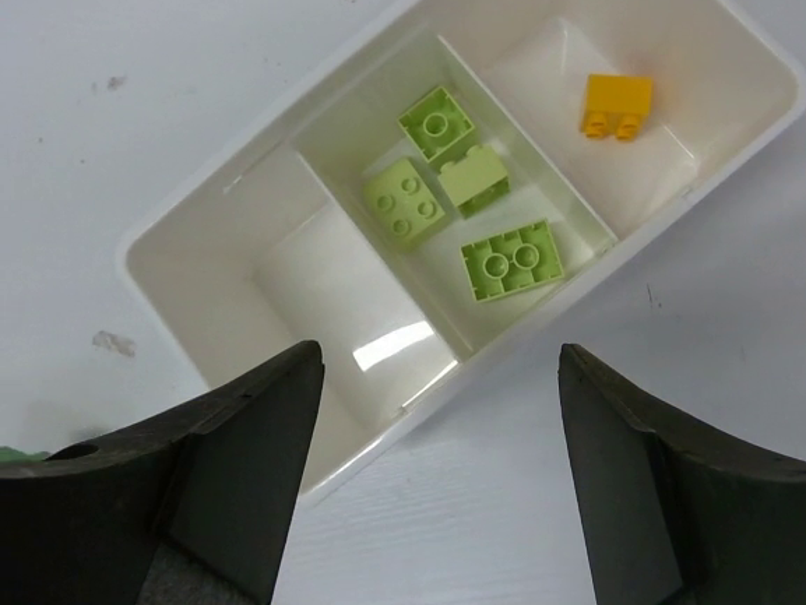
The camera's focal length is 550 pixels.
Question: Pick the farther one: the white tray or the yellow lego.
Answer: white tray

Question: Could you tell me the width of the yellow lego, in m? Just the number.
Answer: 0.03

